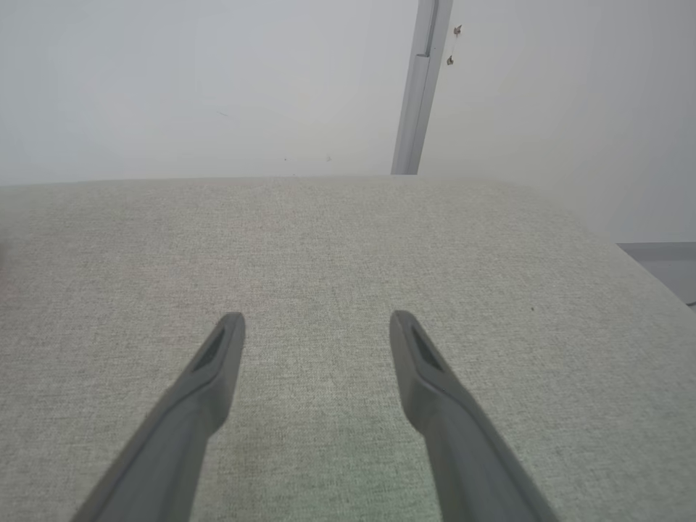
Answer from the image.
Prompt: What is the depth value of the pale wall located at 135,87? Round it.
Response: About 43 centimeters.

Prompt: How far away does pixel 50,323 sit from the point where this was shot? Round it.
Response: About 18 centimeters.

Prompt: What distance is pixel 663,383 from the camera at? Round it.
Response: About 21 centimeters.

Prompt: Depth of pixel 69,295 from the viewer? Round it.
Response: About 19 centimeters.

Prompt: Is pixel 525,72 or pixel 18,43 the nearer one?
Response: Pixel 18,43.

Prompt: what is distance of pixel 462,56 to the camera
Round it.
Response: About 54 centimeters.

